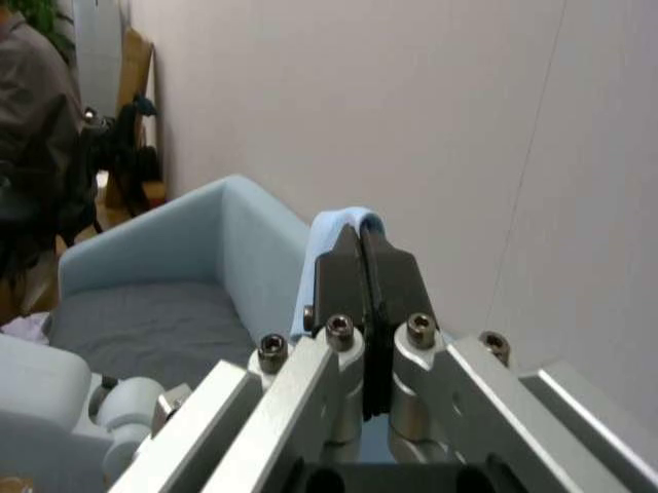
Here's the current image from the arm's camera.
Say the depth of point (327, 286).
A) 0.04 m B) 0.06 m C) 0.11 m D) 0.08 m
C
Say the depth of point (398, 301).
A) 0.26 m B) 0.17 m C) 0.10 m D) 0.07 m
C
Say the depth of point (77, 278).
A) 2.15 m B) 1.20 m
B
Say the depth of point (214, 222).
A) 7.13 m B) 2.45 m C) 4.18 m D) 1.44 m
D
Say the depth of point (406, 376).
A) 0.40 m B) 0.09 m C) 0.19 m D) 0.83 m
B
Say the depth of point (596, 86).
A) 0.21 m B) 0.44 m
B
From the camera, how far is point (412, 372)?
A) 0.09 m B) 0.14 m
A
